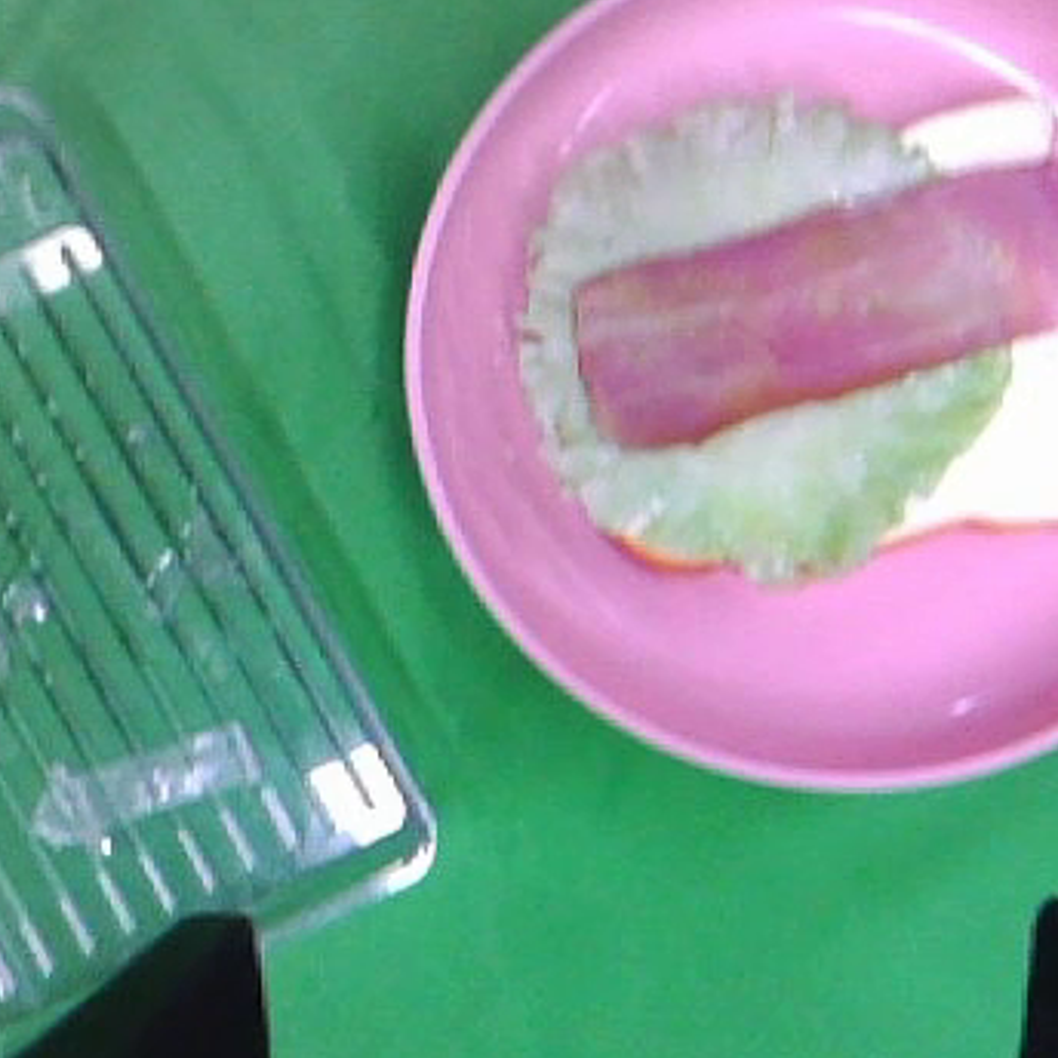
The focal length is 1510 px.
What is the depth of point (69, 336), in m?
0.38
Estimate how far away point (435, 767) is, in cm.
38.1
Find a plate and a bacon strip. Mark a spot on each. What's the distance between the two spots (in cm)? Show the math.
Plate: at (964, 653), depth ≈ 38.3 cm
Bacon strip: at (841, 299), depth ≈ 35.6 cm
Difference in the image plane ≈ 9.0 cm
Depth difference = 38.3 - 35.6 = 2.7 cm
Distance = √(difference in the image plane² + depth difference²) = √(9.0² + 2.7²) = 9.4 cm
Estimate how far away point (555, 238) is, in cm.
35.8
